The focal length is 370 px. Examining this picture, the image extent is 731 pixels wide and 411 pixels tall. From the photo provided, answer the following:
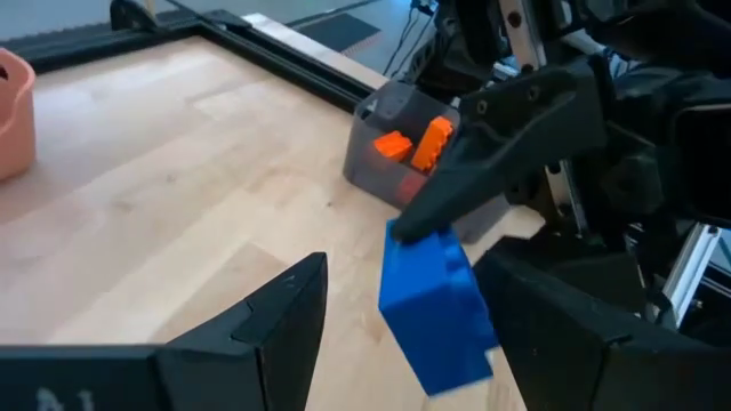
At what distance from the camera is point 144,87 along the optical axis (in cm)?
43.0

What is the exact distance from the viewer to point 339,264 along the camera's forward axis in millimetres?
338

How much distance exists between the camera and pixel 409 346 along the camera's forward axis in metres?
0.102

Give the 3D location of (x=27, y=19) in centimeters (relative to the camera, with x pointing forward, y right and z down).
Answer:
(193.0, -179.0, -99.6)

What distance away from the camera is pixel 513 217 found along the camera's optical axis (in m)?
0.480

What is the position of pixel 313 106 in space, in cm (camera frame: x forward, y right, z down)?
(51.9, -7.7, -14.4)

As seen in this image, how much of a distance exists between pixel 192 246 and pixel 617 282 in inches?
11.41

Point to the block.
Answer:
[434, 308]

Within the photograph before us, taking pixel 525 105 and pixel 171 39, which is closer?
pixel 525 105

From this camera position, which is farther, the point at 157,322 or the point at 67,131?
the point at 67,131

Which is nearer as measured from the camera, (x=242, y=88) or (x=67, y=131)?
(x=67, y=131)

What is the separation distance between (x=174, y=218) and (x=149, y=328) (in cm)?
10.2

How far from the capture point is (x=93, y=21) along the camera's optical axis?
6.983 feet

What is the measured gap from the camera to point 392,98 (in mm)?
500

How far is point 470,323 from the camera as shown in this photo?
0.323 feet

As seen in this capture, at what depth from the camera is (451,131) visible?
0.454m

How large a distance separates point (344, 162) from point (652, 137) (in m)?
0.339

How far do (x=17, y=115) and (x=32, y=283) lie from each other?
0.122 meters
